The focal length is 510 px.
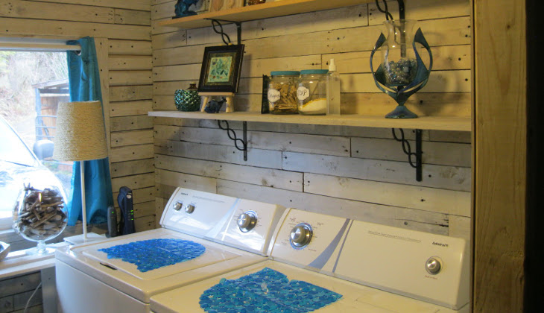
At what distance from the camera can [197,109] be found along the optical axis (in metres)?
2.40

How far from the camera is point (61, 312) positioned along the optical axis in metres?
2.07

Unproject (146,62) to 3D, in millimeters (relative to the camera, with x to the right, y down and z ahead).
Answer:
(-708, -527, 2865)

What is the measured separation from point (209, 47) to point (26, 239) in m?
1.30

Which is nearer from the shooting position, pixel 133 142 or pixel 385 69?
pixel 385 69

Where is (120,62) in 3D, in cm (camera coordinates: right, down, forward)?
(-82, -51, 275)

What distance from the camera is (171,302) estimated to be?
4.86 ft

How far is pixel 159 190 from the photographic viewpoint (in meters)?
2.95

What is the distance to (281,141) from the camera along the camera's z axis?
2256mm

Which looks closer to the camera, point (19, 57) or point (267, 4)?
point (267, 4)

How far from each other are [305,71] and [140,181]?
1.44 meters

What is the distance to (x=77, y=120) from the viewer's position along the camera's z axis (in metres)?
2.30

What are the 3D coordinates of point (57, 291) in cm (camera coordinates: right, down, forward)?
(-88, 55, 208)

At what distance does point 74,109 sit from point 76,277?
783 mm

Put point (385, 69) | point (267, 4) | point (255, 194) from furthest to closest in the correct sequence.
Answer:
1. point (255, 194)
2. point (267, 4)
3. point (385, 69)

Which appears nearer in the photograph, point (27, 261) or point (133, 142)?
point (27, 261)

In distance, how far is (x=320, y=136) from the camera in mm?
2092

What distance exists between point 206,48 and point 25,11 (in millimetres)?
890

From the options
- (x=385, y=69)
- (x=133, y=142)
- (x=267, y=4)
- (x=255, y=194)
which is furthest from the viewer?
(x=133, y=142)

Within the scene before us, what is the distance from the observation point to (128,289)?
1.62m

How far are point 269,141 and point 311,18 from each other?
1.90 ft

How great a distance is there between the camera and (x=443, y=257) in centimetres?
142

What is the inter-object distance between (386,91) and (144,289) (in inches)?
38.6
